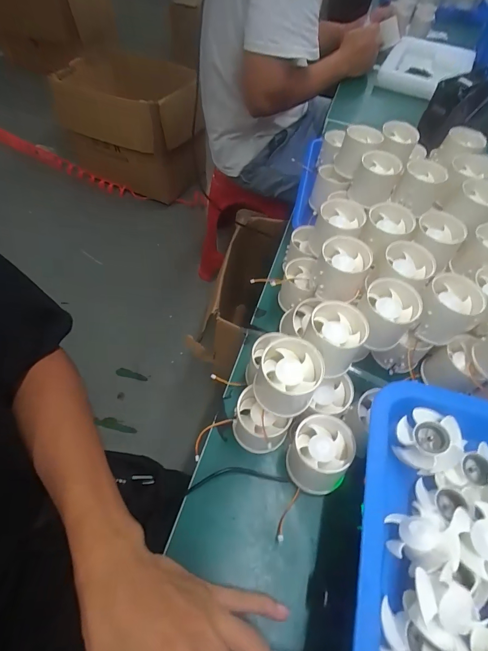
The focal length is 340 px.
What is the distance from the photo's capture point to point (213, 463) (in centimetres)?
32.9

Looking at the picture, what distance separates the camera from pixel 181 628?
0.225m

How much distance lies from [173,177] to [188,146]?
0.183 metres

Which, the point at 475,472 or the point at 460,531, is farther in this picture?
the point at 475,472

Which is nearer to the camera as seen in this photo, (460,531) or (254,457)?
(460,531)

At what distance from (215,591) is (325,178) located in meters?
0.503

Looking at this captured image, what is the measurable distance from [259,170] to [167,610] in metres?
0.887

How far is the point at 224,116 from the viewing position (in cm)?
82.9

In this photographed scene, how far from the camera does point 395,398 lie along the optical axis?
10.85 inches

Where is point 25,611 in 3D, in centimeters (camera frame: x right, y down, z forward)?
(-21.7, 28.4, 34.1)

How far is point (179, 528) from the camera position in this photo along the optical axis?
298mm

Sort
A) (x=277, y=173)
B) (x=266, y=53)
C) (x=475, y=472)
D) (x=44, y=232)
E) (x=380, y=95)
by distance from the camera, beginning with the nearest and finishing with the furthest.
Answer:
(x=475, y=472)
(x=266, y=53)
(x=380, y=95)
(x=277, y=173)
(x=44, y=232)

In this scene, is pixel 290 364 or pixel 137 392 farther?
pixel 137 392

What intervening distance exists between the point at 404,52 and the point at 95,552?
1.116 meters

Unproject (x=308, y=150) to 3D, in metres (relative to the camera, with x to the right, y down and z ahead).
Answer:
(0.112, -0.302, 0.594)

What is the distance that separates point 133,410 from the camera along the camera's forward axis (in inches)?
43.35

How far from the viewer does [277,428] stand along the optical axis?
315 mm

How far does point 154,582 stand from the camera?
0.251 meters

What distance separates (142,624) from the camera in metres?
0.224

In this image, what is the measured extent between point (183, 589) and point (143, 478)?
0.235m

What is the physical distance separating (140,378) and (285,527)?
0.903 m

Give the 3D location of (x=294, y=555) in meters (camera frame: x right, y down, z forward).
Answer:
(0.044, 0.199, 0.298)

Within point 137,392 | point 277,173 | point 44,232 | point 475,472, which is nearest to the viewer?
point 475,472
